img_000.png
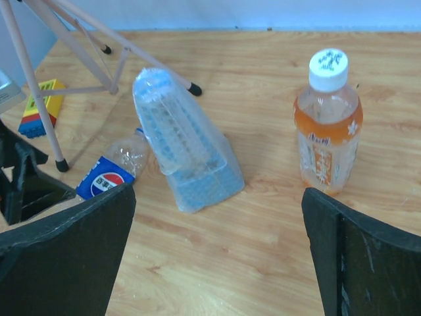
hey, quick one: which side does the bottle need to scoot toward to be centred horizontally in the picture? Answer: Left
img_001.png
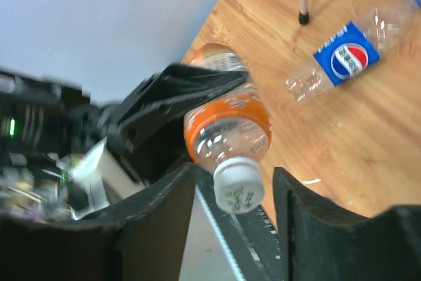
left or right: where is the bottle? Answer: Right
